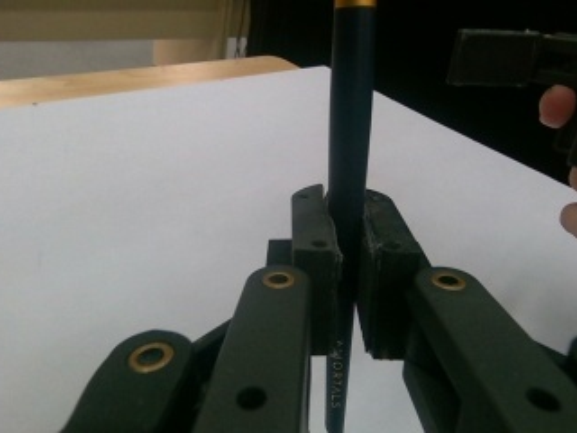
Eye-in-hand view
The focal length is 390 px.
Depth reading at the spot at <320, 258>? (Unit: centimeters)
7.7 cm

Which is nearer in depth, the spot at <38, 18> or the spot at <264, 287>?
The spot at <264, 287>

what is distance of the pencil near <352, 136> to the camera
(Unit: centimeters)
8.4 cm

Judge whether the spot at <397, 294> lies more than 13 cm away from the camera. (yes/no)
No

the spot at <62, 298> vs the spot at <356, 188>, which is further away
The spot at <62, 298>

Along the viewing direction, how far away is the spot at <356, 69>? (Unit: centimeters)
8.0 cm

